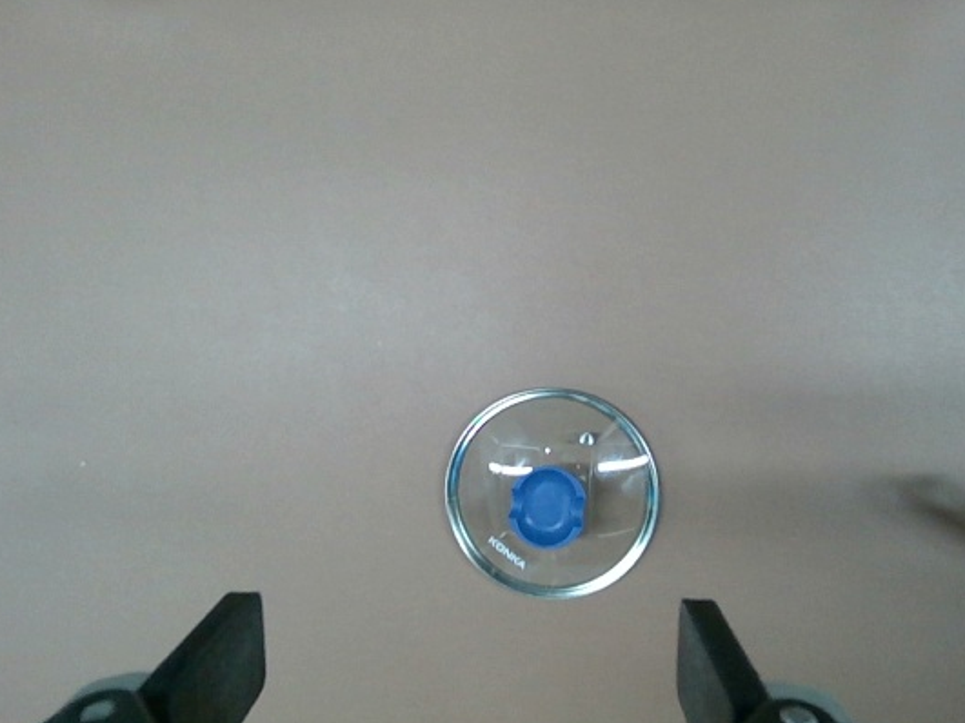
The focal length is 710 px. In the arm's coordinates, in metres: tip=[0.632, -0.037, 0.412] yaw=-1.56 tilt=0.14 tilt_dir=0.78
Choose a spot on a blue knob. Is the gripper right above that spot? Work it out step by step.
Blue knob: at (549, 500)
Going straight down, the gripper lands at: (554, 454)
Gap right in the picture ≈ -0.001 m
Gap up in the picture ≈ -0.029 m
Picture right, in the arm's axes = (cos(yaw), sin(yaw)) = (cos(-1.56), sin(-1.56)) = (0.011, -1.000)
Picture up, in the arm's axes = (-sin(yaw), cos(yaw)) = (1.000, 0.011)
Move = gap right * picture right + gap up * picture up = -0.001 * (0.011, -1.000) + (-0.029) * (1.000, 0.011) = (-0.029, 0.001) m
Goal = tip + move = (0.632, -0.037) + (-0.029, 0.001) = (0.603, -0.036) m
Distance to move = sqrt((-0.029)^2 + 0.001^2) = 0.029 m
Lined up (within 0.02 m)? 0.029 >= 0.02, so no
